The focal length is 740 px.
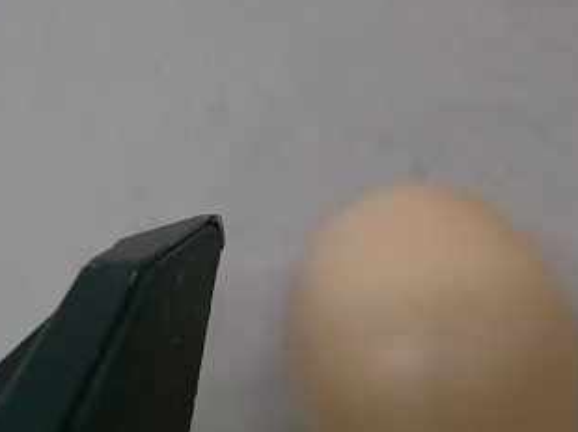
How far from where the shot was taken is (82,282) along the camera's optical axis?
0.078 m

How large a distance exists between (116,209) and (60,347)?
68 millimetres

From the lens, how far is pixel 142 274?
78 millimetres

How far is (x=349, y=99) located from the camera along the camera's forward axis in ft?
0.462

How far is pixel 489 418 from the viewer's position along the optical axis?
0.267ft

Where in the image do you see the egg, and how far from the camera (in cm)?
(439, 362), 8.2 cm

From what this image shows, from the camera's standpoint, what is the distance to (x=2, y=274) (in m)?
0.132

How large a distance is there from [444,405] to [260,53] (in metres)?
0.091

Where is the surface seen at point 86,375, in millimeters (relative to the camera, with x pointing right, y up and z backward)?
(-17, -14, -66)

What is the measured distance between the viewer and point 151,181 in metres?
0.138

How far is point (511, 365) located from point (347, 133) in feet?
0.212

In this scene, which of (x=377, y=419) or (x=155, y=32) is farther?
(x=155, y=32)

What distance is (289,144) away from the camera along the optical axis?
0.138 meters

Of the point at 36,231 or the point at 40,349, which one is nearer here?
the point at 40,349

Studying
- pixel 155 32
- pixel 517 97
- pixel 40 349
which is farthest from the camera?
pixel 155 32

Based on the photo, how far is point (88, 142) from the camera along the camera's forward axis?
145mm

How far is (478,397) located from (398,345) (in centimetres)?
1.1

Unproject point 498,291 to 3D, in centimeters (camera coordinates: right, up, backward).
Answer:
(2.6, -0.9, -8.8)
